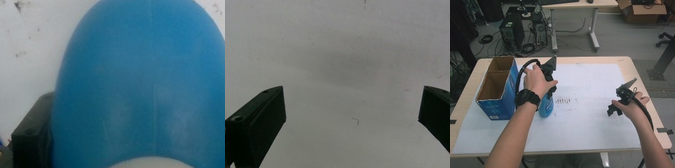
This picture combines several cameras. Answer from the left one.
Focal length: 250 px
Distance of the bottle near (x=147, y=95) from camera < 20 centimetres? (yes/no)
Answer:
yes
Distance of the point at (x=78, y=156) from camera < 4 centimetres? (yes/no)
Answer:
no
Distance of the point at (x=34, y=13) from camera < 10 centimetres? (yes/no)
Answer:
no
Distance of the point at (x=143, y=165) from camera < 8 centimetres? (yes/no)
Answer:
yes
Distance of the point at (x=173, y=151) from camera < 20 centimetres? (yes/no)
Answer:
yes
Distance of the point at (x=80, y=151) from camera < 4 centimetres? (yes/no)
Answer:
no
Depth estimate for the point at (x=14, y=143), please. In cm, please.
Answer:
The point at (x=14, y=143) appears at a camera distance of 7.2 centimetres.
